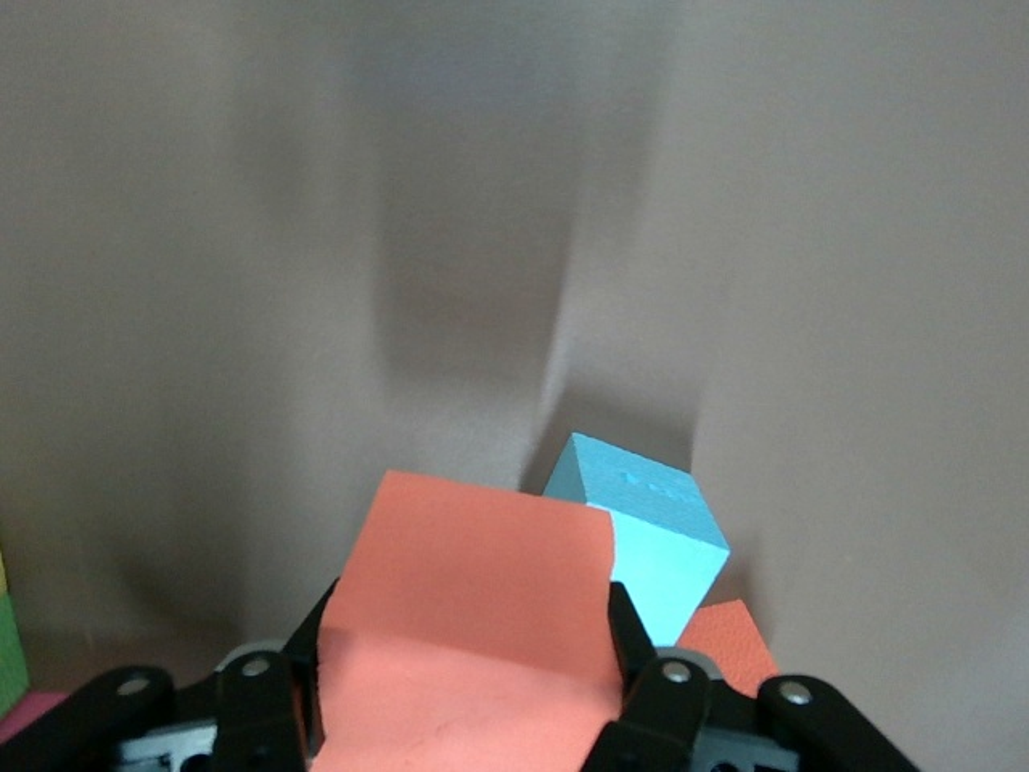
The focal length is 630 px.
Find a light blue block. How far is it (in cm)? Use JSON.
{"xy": [669, 542], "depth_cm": 22.4}
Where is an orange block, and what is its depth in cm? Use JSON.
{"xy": [719, 631], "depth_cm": 29.1}
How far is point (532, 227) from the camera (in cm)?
24.0
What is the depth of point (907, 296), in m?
0.253
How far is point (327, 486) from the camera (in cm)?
27.9
